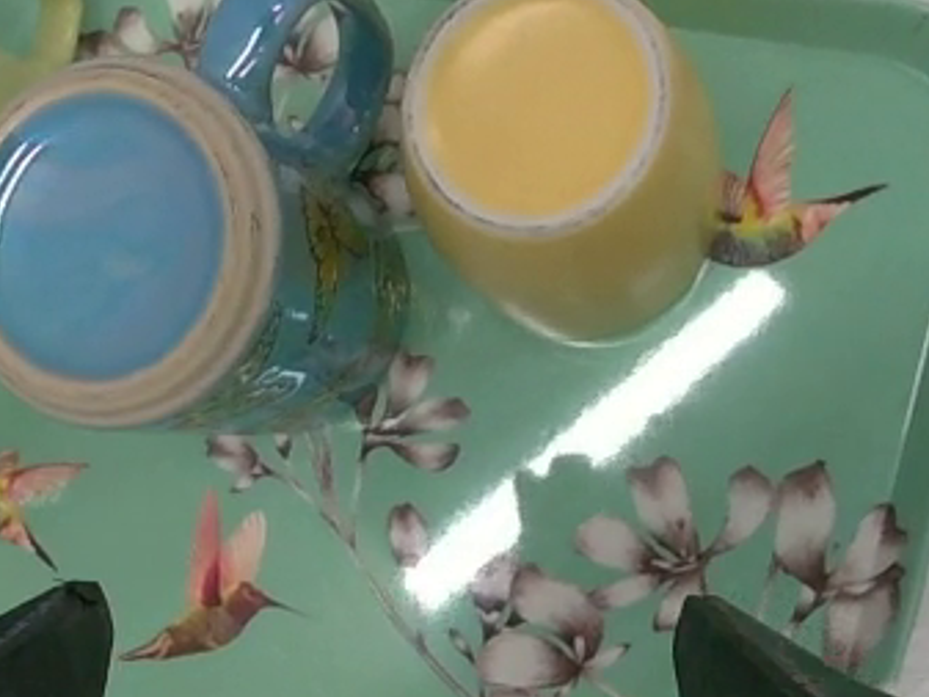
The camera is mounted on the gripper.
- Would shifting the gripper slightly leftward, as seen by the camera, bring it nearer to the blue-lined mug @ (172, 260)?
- yes
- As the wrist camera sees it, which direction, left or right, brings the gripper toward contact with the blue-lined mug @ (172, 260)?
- left
